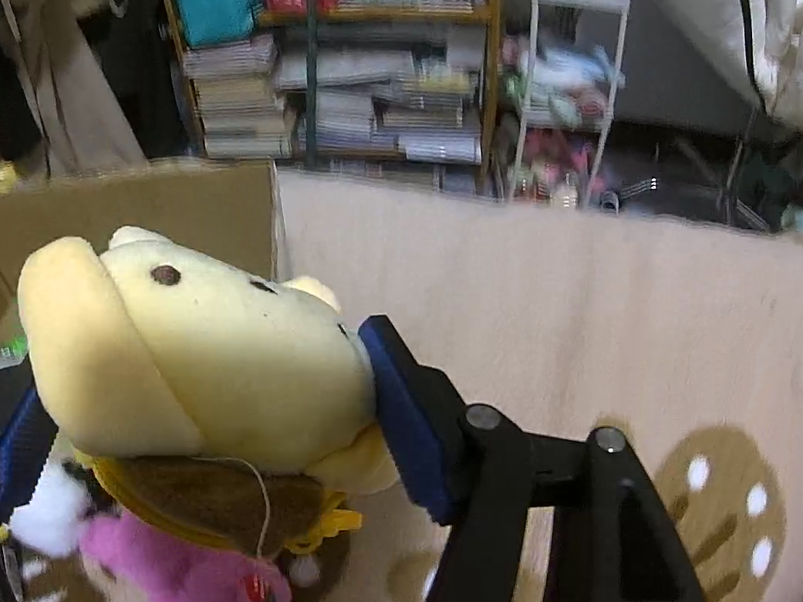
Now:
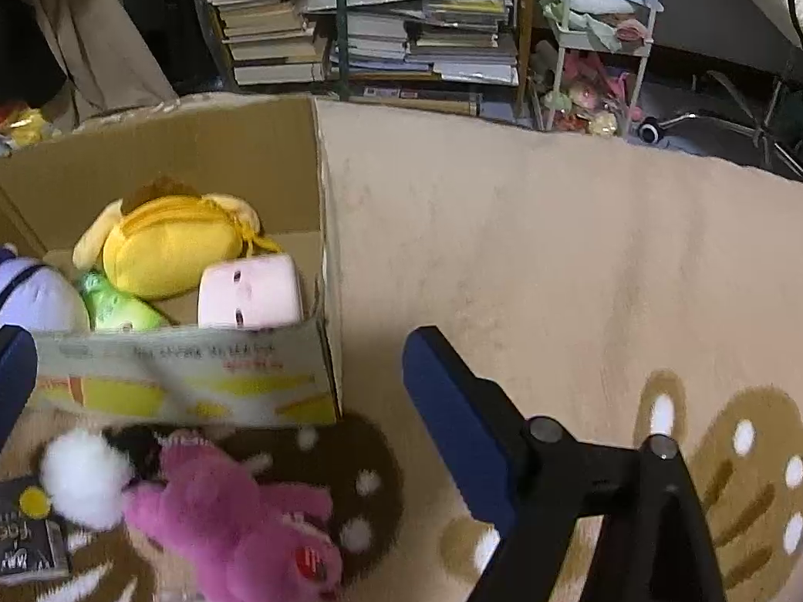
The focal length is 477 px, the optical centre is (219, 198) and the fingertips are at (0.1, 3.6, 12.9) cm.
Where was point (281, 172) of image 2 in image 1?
[239, 232]
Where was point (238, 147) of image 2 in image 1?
[200, 210]
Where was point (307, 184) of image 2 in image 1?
[263, 242]
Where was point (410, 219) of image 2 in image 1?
[360, 279]
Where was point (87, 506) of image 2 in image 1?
[45, 532]
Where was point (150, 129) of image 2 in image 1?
[117, 189]
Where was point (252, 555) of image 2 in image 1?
[203, 581]
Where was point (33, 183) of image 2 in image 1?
[8, 230]
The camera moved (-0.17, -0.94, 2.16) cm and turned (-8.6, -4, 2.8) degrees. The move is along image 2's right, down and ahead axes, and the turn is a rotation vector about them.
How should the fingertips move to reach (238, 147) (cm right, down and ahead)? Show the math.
Same point in image 1: (200, 210)
Lens distortion: small
Without the rotation = (200, 210) rotated by (8.6, 4, -2.8) degrees = (232, 138)
Disparity in y = 138 - 147 = -9 px, too small to triangulate
Depth ≈ 27.9 cm
Right of the camera = (x - centre x) * depth / focal length = (238 - 219) * 27.9 / 477 = 1.1 cm
Down from the camera = (y - centre y) * depth / focal length = (147 - 198) * 27.9 / 477 = -3.0 cm
From the fingertips = (right, down, depth) - fingertips = (1.1, -3.0, 27.9) - (0.1, 3.6, 12.9) = (1.0, -6.6, 15.0) cm
Would the fingertips close on that exact spot? no
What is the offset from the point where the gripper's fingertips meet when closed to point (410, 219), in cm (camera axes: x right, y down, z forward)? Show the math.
Same point in image 1: (360, 279)
Lens distortion: too large to triangulate
Depth ≈ 30.8 cm
Right of the camera ≈ 13.1 cm
Down from the camera ≈ 1.4 cm
From the fingertips = (right, down, depth) - fingertips = (13.1, 1.4, 30.8) - (0.1, 3.6, 12.9) = (13.0, -2.2, 17.9) cm
Would the fingertips close on that exact spot? no
